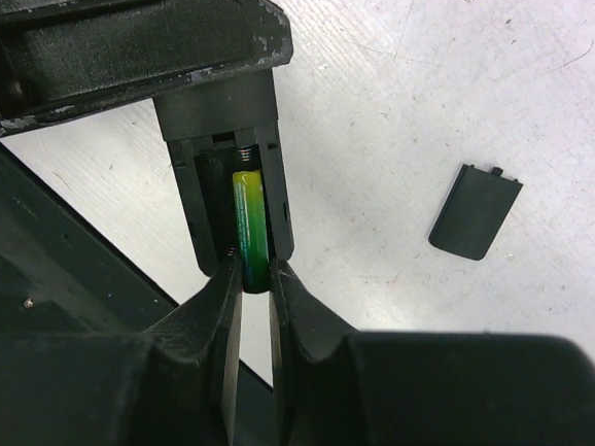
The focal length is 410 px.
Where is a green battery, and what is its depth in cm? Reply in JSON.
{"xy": [248, 183], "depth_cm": 13.7}
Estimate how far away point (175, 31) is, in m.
0.11
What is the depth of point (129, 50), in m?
0.11
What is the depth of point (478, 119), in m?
0.24
